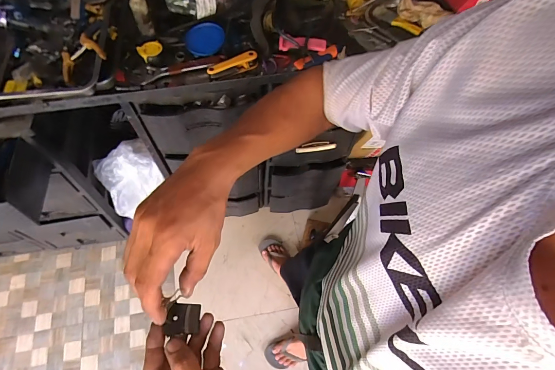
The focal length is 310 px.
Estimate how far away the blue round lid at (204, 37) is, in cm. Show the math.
Endpoints: (184, 39), (225, 39)
Real size ≈ 10.6 cm
Size in the image = 225 - 184 = 41 px
Distance from the camera = focal length * real size / size in the image = 310 * 10.6 / 41 = 80.1 cm
